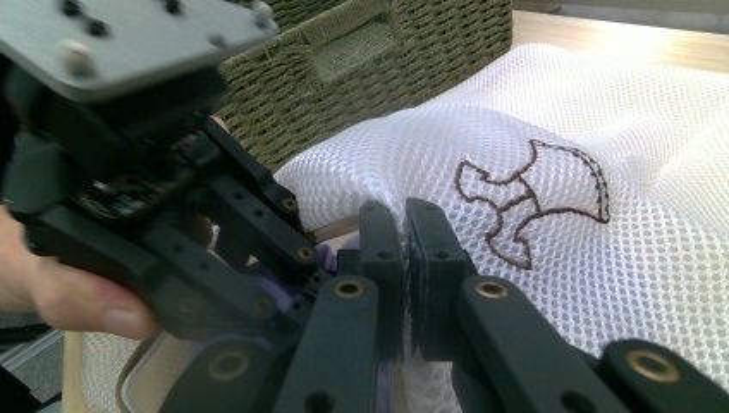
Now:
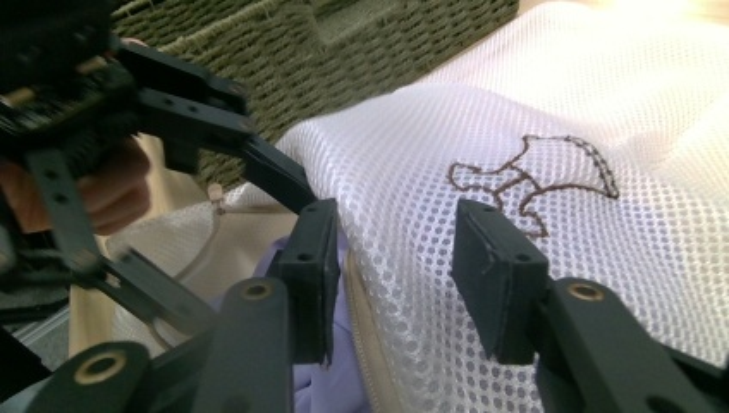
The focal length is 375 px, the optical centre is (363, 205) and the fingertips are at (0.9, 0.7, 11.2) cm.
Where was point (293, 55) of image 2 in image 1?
[292, 93]
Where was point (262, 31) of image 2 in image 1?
[262, 71]
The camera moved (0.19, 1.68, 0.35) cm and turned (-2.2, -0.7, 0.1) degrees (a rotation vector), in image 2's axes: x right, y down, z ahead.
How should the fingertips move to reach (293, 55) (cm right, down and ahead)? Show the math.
Match in image 1: (292, 93)
Lens distortion: small
Without the rotation = (292, 93) rotated by (2.2, 0.7, -0.1) degrees = (296, 78)
Shift in y = 78 - 55 = 23 px
Pixels from centre = 78 - 205 = -127 px
Depth = (focal length · move down - pixels from centre · move ahead) / shift = (375 · 1.68 - (-127) · 0.35) / 23 = (630 - (-44.45)) / 23 = 674.45 / 23 = 29.3 cm
Right of the camera ≈ -5.6 cm
Down from the camera ≈ -11.8 cm
Offset = (right, down, depth) - fingertips = (-5.6, -11.8, 29.3) - (0.9, 0.7, 11.2) = (-6.5, -12.5, 18.1) cm
Would closing now pinch that exact spot? no
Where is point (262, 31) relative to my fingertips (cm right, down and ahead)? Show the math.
Match in image 1: (262, 71)
Lens distortion: small
Without the rotation = (262, 71) rotated by (2.2, 0.7, -0.1) degrees = (265, 55)
Shift in y = 55 - 31 = 24 px
Pixels from centre = 55 - 205 = -150 px
Depth = (focal length · move down - pixels from centre · move ahead) / shift = (375 · 1.68 - (-150) · 0.35) / 24 = (630 - (-52.5)) / 24 = 682.5 / 24 = 28.4 cm
Right of the camera ≈ -7.8 cm
Down from the camera ≈ -13.3 cm
Offset = (right, down, depth) - fingertips = (-7.8, -13.3, 28.4) - (0.9, 0.7, 11.2) = (-8.7, -14.0, 17.2) cm
Would closing now pinch that exact spot? no
